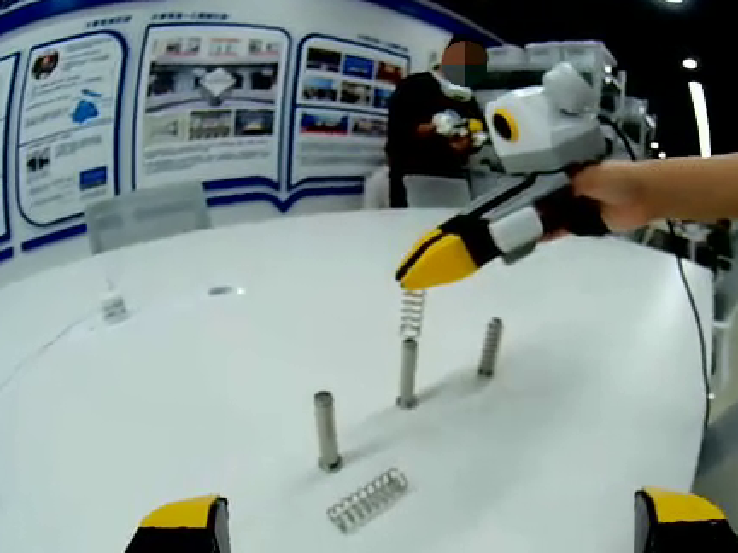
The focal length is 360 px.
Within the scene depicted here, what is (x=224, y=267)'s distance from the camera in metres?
0.65

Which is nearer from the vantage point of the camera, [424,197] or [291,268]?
[291,268]

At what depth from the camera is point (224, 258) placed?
2.313 ft

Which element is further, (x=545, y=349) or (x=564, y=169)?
(x=545, y=349)

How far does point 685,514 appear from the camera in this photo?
52 millimetres

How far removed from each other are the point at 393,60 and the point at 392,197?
1.59 m

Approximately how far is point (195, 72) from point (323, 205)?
4.314 feet

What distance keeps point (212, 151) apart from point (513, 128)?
6.997ft

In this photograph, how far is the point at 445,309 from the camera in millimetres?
474

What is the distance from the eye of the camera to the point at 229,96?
1900 mm

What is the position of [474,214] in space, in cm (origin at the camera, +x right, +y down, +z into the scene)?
(7.7, -4.8, 26.2)

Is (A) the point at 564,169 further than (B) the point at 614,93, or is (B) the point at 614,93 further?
(B) the point at 614,93

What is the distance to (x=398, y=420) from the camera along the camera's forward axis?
264 mm

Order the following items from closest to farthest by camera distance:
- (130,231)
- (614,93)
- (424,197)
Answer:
1. (130,231)
2. (424,197)
3. (614,93)

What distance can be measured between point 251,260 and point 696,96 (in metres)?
5.09

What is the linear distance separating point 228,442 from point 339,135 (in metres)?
2.47

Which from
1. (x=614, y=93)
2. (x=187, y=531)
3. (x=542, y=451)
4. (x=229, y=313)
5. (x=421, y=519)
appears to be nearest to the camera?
(x=187, y=531)

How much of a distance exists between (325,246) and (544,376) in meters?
0.57

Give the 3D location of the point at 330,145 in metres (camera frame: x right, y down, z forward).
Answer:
(-0.288, -0.918, 2.425)

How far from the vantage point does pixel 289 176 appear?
2322mm

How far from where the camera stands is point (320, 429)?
0.20 m

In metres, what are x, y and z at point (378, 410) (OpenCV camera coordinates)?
(0.006, 0.107, 0.276)

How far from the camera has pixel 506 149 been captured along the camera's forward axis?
0.25m
